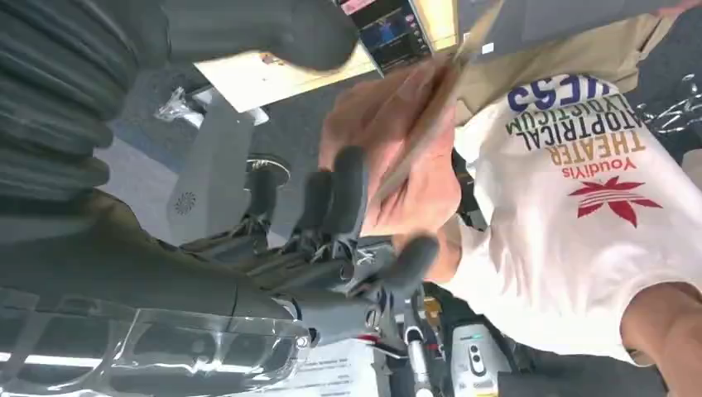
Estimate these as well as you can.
<question>Estimate the distance from the camera to pixel column 583, row 86. Spell it out.</question>
<answer>Sixty-one centimetres.</answer>
<question>Find the distance between pixel column 587, row 89 and the camera. Spell it out.</question>
<answer>Sixty-one centimetres.</answer>
<question>how far apart pixel column 583, row 86 and pixel column 587, row 89
Spell it out.</question>
<answer>One centimetre.</answer>
